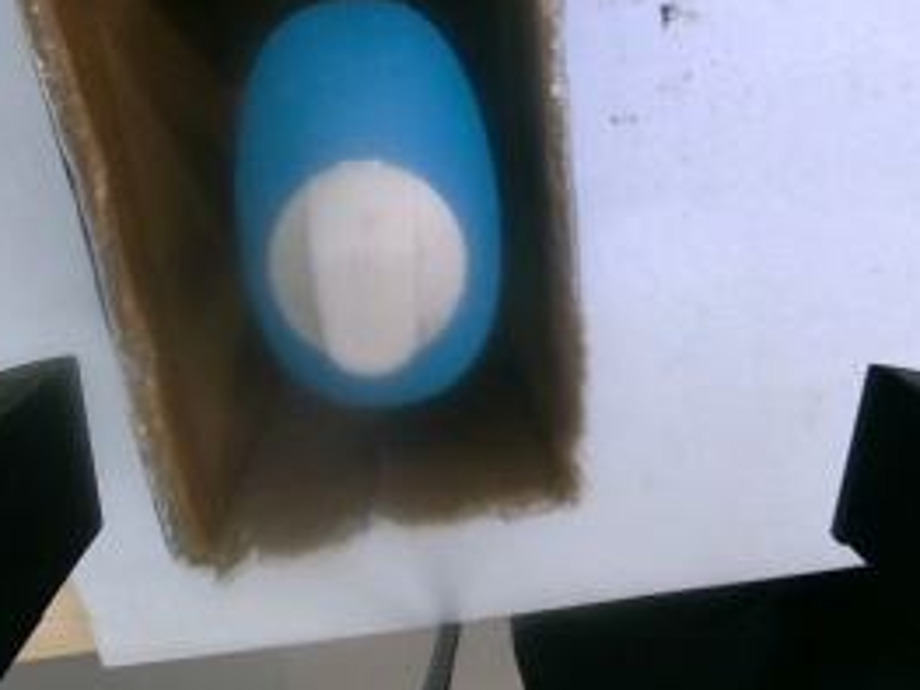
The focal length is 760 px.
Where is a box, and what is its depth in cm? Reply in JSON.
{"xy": [278, 467], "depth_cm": 21.6}
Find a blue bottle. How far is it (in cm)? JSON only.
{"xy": [365, 176], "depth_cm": 12.4}
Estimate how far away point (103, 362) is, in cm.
33.7
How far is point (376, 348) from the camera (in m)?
0.125
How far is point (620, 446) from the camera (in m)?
0.344
